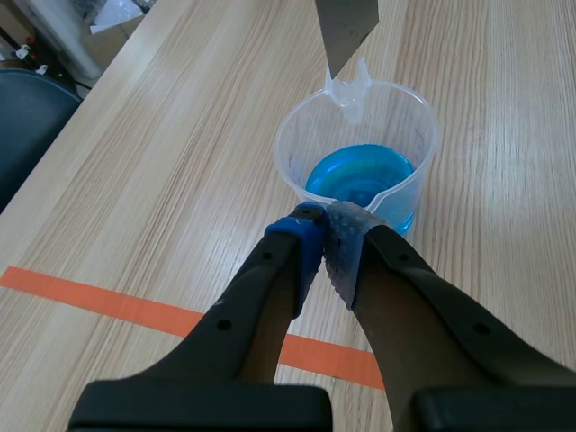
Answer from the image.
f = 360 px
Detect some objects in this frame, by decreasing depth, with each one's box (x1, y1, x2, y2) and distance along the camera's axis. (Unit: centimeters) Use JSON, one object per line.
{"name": "dark chair", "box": [0, 69, 82, 213], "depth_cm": 44.4}
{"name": "blue liquid", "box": [306, 144, 414, 234], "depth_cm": 27.8}
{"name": "clear plastic measuring cup", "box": [274, 58, 439, 234], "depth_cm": 25.6}
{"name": "orange tape strip", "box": [0, 266, 383, 389], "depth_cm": 23.0}

